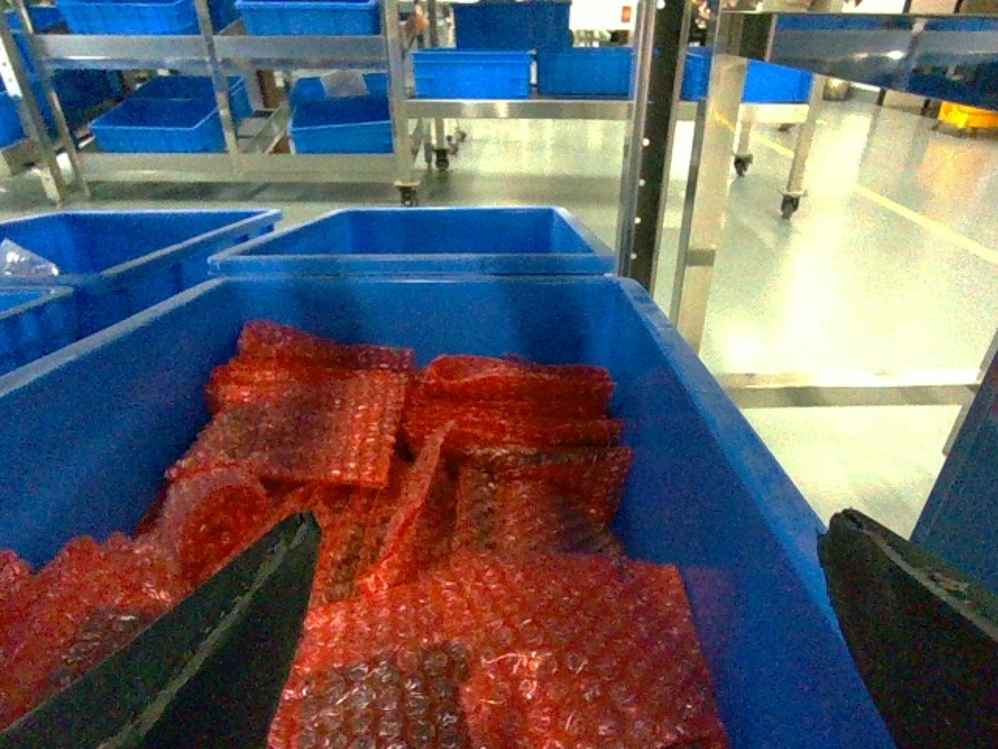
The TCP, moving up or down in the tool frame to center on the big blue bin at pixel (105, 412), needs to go 0.118 m down.
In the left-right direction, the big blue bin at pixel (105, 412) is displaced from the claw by 0.242 m left.
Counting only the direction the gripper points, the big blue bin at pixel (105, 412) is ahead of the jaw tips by 0.219 m.
